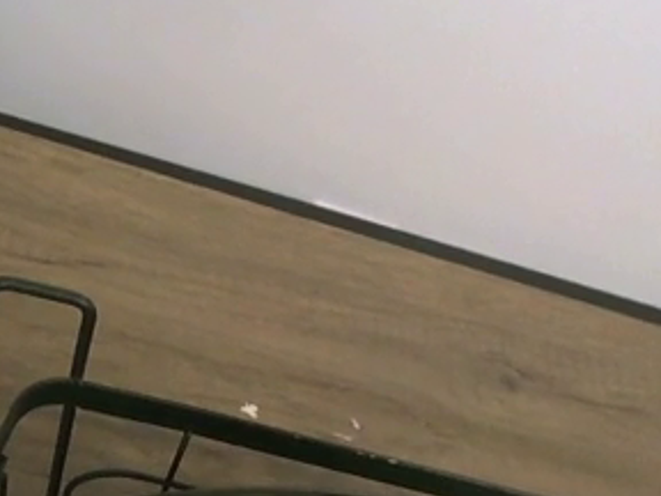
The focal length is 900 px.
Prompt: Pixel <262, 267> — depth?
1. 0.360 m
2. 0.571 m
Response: 2. 0.571 m

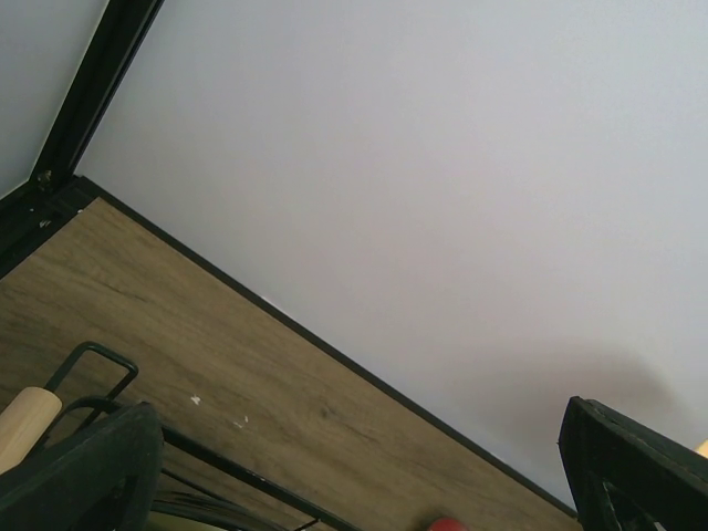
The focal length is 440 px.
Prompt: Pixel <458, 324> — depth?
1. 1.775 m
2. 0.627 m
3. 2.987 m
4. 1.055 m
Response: 2. 0.627 m

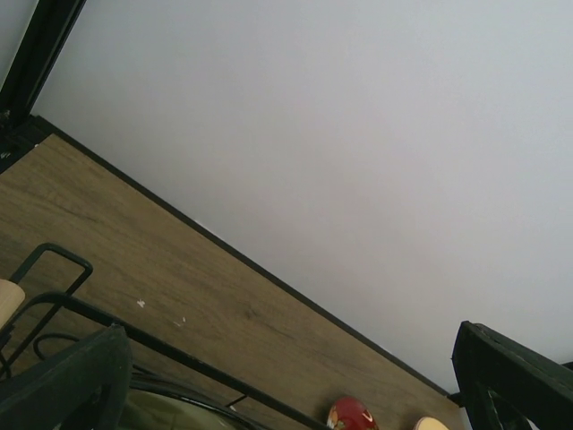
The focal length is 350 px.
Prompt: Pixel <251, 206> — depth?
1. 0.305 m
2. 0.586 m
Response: 2. 0.586 m

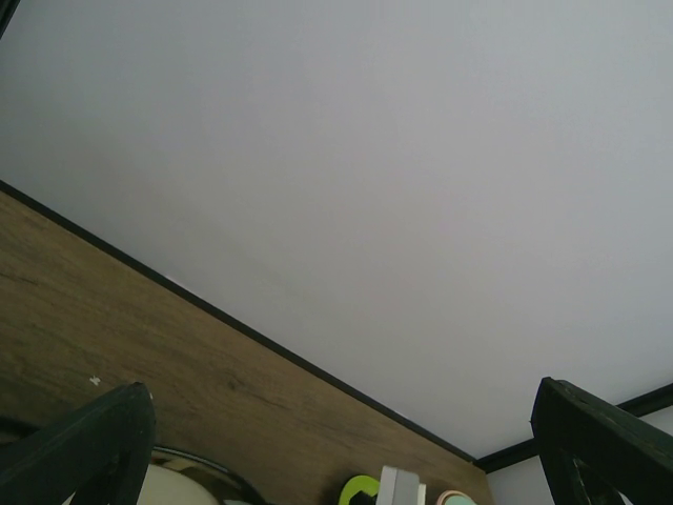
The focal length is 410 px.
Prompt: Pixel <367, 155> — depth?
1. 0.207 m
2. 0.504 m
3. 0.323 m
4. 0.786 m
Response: 2. 0.504 m

